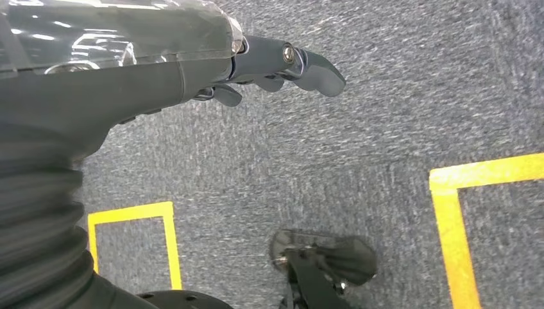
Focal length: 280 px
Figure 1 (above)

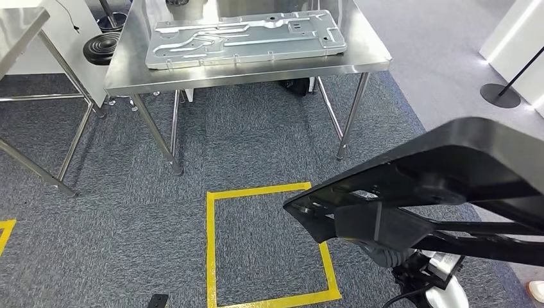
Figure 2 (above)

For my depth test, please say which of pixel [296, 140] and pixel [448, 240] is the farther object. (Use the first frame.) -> pixel [296, 140]
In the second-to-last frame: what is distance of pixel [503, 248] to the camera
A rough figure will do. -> 36 cm
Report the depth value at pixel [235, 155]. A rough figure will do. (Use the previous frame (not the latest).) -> 54 cm
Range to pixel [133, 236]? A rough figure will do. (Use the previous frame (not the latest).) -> 70 cm
